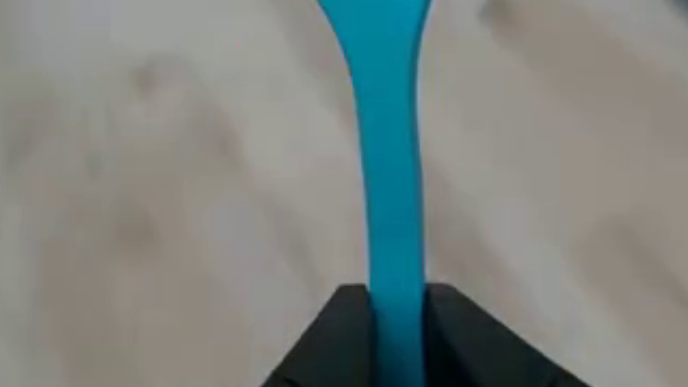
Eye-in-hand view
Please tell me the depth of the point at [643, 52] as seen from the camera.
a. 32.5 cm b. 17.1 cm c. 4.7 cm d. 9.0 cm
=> a.
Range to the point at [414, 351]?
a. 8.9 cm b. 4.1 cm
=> a.
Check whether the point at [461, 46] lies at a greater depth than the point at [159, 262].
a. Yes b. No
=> a.
